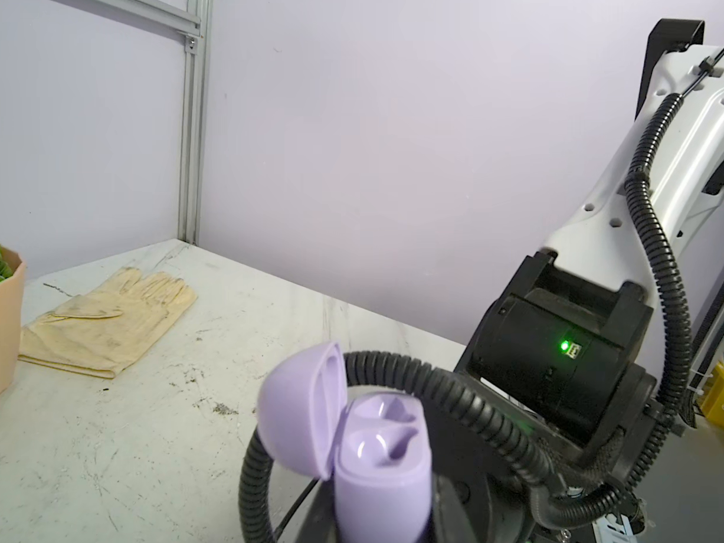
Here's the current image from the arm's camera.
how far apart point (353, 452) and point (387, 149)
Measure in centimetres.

69.8

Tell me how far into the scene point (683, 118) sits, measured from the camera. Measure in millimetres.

223

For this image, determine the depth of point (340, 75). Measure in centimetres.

72.7

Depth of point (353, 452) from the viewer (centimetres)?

8.2

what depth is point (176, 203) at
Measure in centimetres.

88.7

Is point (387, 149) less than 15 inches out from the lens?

no

